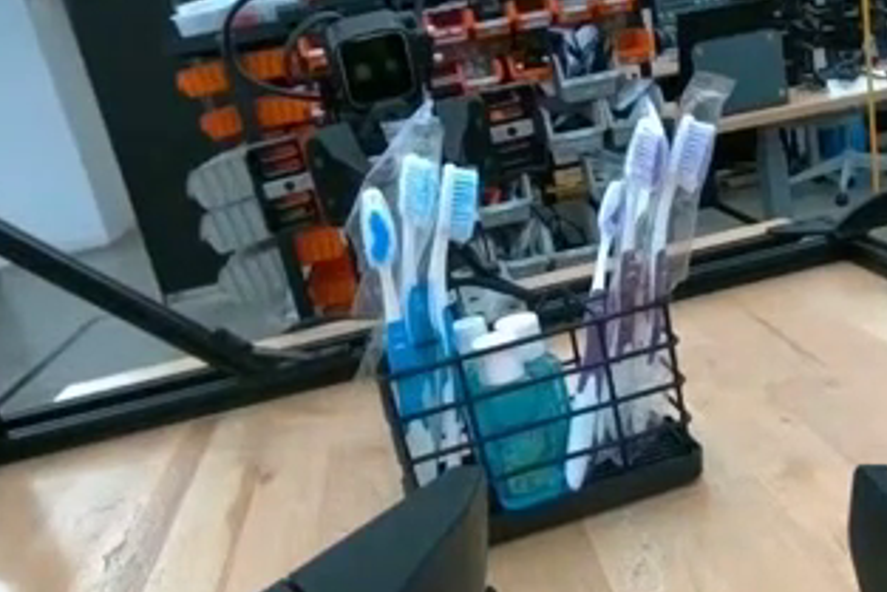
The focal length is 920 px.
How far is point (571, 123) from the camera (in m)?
2.384
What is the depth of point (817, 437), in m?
0.507
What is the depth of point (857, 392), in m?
0.551
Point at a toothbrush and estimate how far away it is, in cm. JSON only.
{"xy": [590, 423], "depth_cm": 46.7}
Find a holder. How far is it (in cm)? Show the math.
Position in the image: (610, 349)
Endpoints: (400, 463), (683, 378)
Span in pixels = √((683 - 400)² + (463 - 378)²) = 295 px
True span ≈ 15.1 cm
Distance = focal length × true span / span in pixels = 920 × 15.1 / 295 = 47.1 cm
